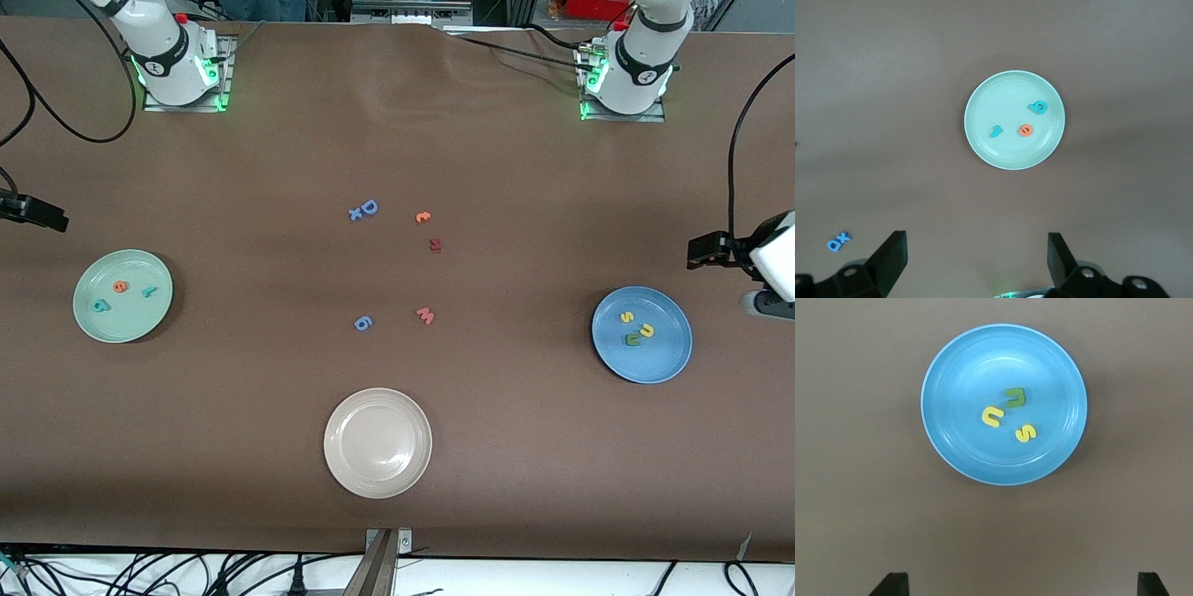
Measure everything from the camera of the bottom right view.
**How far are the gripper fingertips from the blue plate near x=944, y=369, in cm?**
34.5

